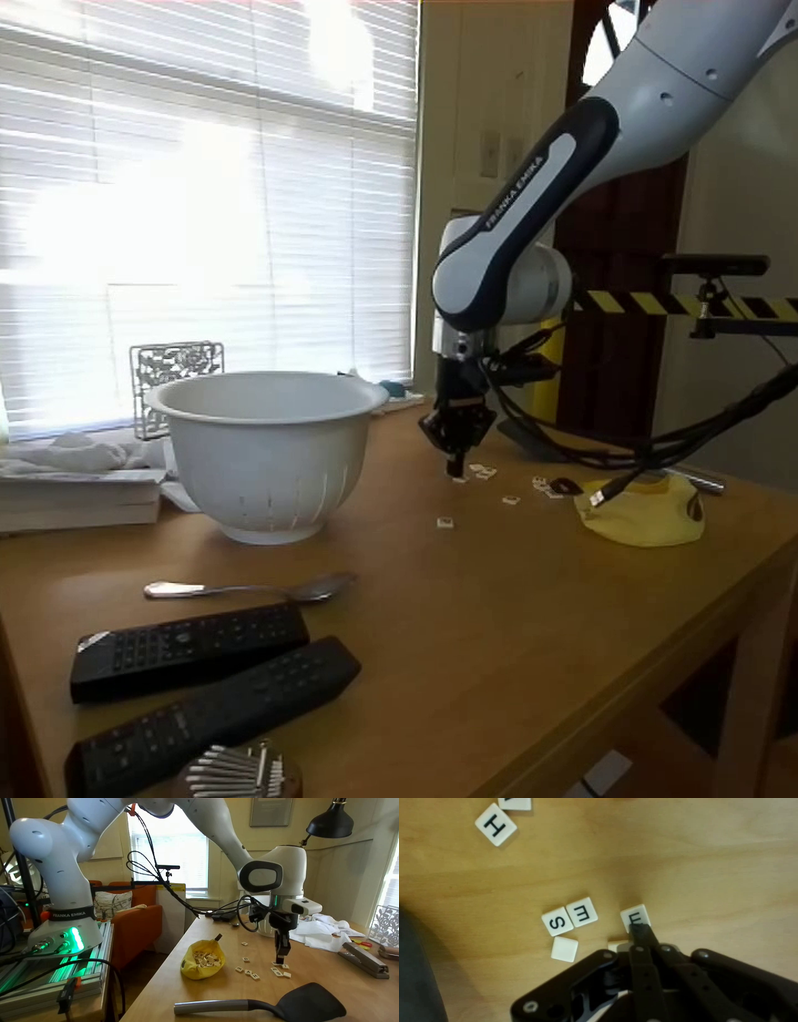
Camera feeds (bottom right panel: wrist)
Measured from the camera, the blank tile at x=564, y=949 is 7 inches away.
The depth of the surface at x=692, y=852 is 6 inches.
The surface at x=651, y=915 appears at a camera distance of 7 inches.
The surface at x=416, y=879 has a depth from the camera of 6 inches.
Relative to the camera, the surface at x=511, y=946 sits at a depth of 7 inches.
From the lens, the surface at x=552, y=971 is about 8 inches away.
